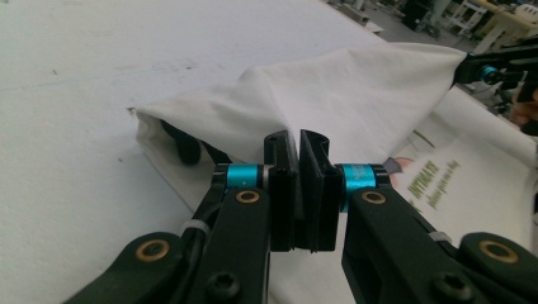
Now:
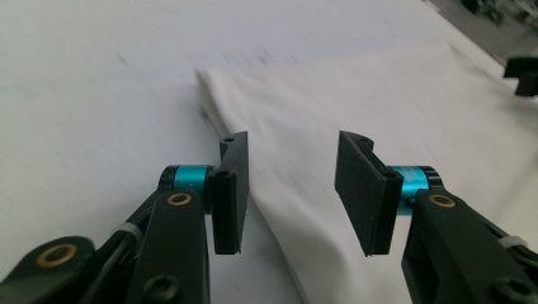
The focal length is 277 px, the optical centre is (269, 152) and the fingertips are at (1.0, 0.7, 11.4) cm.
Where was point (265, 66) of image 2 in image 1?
[193, 73]
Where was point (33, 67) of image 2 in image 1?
out of view
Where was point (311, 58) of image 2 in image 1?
[236, 65]
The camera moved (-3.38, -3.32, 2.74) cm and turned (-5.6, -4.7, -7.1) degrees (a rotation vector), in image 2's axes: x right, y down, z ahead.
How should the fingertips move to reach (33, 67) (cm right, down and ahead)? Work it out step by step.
Same point in image 1: out of view, so can't triangulate
Depth by eye ≈ 13.6 cm
Right of the camera = (x - centre x) × depth / focal length = (33 - 269) × 13.6 / 277 = -11.6 cm
Down from the camera = (y - centre y) × depth / focal length = (67 - 152) × 13.6 / 277 = -4.2 cm
Offset = (right, down, depth) - fingertips = (-11.6, -4.2, 13.6) - (1.0, 0.7, 11.4) = (-12.6, -4.9, 2.2) cm
Between the fingers? no
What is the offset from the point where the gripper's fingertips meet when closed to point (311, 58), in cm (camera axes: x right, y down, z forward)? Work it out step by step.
Same point in image 1: (236, 65)
Lens distortion: small
Corrected for the turn = (236, 65) rotated by (5.6, 4.7, 7.1) degrees = (271, 33)
Shift in x = 271 - 311 = -40 px
Pixels from centre = 271 - 269 = 2 px
Depth = (focal length × move right - pixels from centre × move ahead) / shift = (277 × (-3.38) - 2 × 2.74) / (-40) = (-936.26 - 5.48) / (-40) = -941.74 / (-40) = 23.5 cm
Right of the camera = (x - centre x) × depth / focal length = (311 - 269) × 23.5 / 277 = 3.6 cm
Down from the camera = (y - centre y) × depth / focal length = (58 - 152) × 23.5 / 277 = -8.0 cm
Offset = (right, down, depth) - fingertips = (3.6, -8.0, 23.5) - (1.0, 0.7, 11.4) = (2.6, -8.7, 12.1) cm
Between the fingers? no
